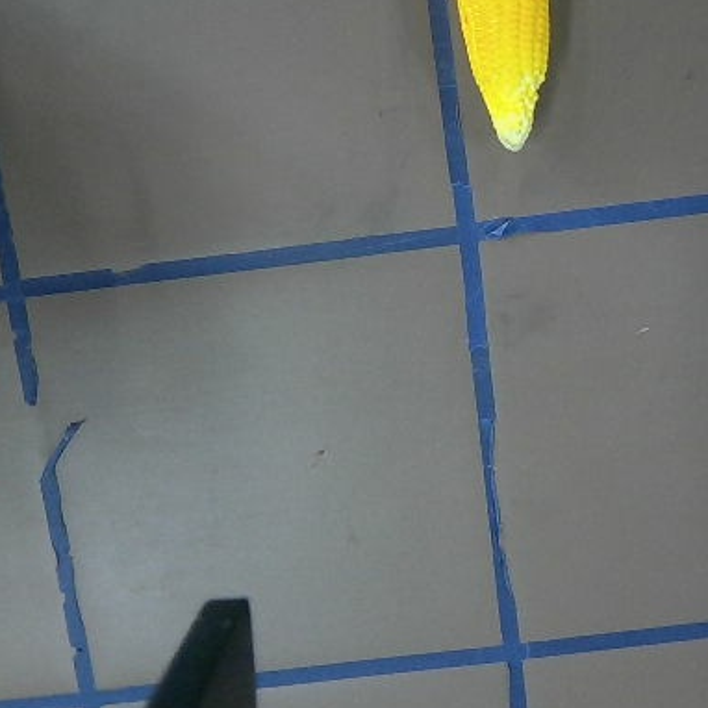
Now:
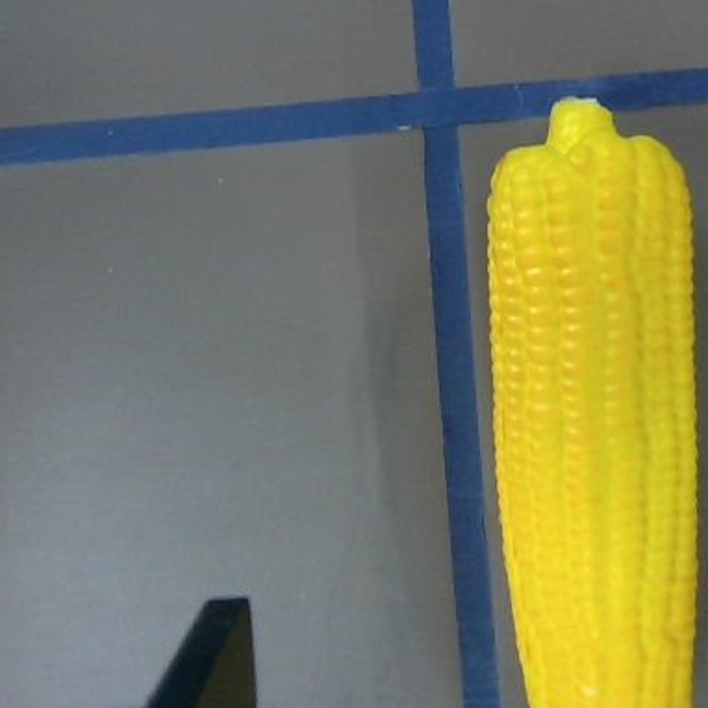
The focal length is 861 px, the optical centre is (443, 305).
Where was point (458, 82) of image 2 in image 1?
out of view
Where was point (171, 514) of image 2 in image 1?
out of view
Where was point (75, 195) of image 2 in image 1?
out of view
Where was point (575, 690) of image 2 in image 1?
[488, 30]
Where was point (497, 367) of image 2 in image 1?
out of view
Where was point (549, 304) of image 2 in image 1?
out of view
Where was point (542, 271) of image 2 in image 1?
out of view
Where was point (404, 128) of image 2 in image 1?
out of view
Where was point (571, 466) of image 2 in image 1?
out of view
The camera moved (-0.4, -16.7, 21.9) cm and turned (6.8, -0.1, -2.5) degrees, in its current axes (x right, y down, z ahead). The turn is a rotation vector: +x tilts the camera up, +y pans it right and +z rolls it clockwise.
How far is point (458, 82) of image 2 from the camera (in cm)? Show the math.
Same point in image 1: out of view, so can't triangulate
Estimated depth ≈ 23.3 cm
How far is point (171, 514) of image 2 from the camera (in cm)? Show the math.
Same point in image 1: out of view, so can't triangulate
Estimated depth ≈ 23.6 cm
